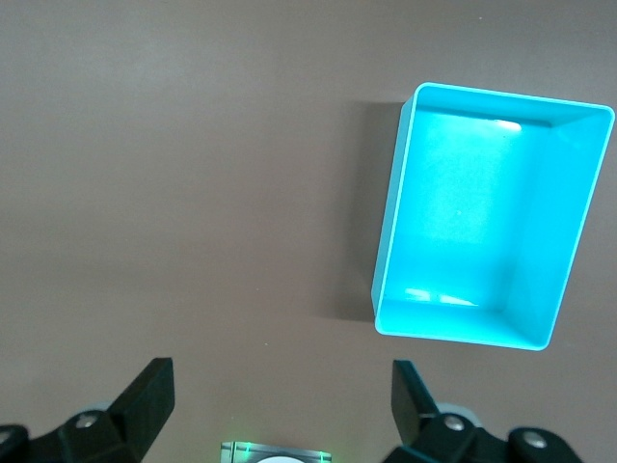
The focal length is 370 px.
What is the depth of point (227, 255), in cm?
57.8
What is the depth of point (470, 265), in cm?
57.8
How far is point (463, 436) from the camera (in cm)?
9.8
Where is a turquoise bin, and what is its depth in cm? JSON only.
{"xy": [496, 169], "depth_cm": 54.6}
